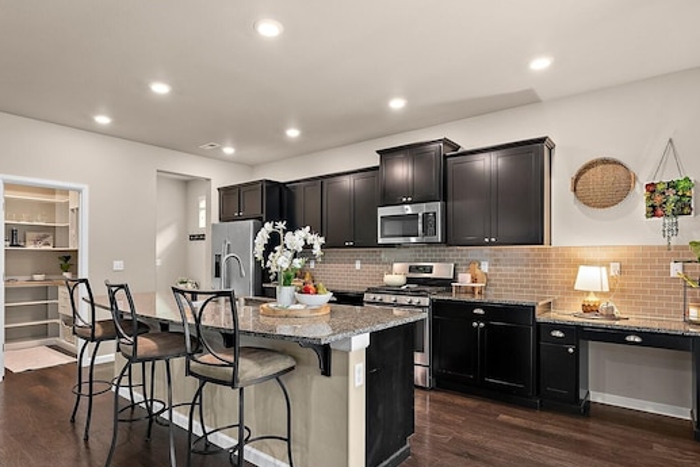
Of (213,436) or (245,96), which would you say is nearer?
(213,436)

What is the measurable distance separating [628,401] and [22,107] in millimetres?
6332

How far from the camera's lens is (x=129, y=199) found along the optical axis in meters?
5.41

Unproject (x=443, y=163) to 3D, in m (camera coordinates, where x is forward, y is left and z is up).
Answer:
(4.46, -0.96, 0.72)

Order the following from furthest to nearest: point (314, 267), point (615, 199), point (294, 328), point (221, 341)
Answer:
point (314, 267)
point (615, 199)
point (221, 341)
point (294, 328)

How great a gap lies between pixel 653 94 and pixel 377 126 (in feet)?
8.48

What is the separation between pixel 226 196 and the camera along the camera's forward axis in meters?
6.37

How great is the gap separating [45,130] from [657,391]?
21.4 ft

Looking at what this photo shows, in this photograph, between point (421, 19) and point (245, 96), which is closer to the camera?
point (421, 19)

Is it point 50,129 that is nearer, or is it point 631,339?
point 631,339

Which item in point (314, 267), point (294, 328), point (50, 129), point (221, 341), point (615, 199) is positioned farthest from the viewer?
point (314, 267)

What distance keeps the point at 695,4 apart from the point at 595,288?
80.8 inches

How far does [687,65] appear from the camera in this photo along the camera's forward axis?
3.46 metres

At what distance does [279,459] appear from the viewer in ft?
7.94

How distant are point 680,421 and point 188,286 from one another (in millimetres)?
4109

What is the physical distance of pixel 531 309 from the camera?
12.0 feet

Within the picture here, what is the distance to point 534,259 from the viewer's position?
13.8 ft

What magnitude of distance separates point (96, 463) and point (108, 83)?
3004 millimetres

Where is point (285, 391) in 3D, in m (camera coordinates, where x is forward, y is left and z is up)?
(2.22, 0.35, -0.84)

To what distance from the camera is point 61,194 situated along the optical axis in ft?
21.0

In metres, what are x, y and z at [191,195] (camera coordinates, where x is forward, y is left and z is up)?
(8.16, 3.04, 0.72)

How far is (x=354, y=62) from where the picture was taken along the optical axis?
3.38 m

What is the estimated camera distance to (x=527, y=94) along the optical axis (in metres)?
4.01
